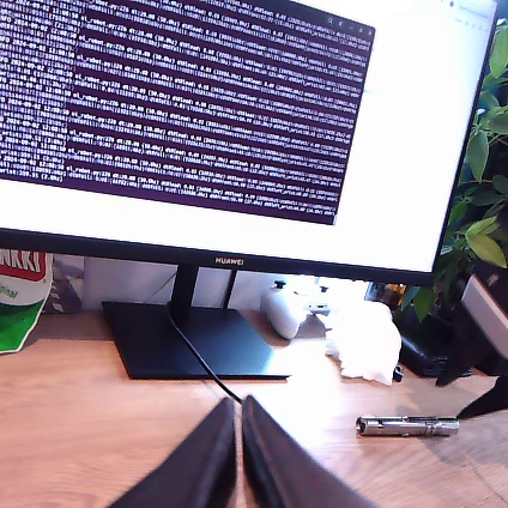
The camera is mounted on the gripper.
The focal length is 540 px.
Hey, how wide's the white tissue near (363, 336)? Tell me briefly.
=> Close to 90 mm.
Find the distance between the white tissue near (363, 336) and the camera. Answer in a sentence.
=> The camera is 670 mm from the white tissue near (363, 336).
